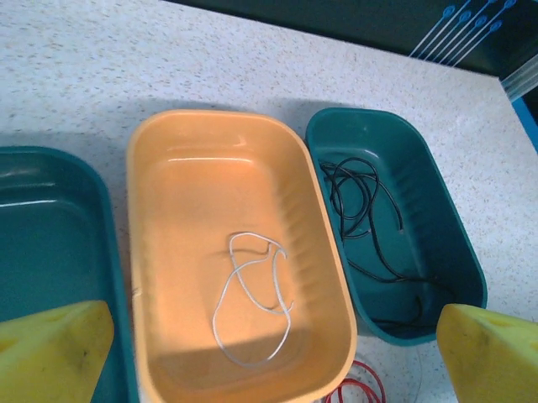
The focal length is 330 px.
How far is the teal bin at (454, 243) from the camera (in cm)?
33.7
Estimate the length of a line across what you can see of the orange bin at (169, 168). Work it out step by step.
Real size ≈ 16.3 cm
Edges: (131, 261), (337, 252)
Size in pixels = √((337 - 131)² + (261 - 252)²) = 206 px
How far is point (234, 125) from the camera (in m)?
0.314
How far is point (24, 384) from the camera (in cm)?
6.4
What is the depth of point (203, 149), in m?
0.333
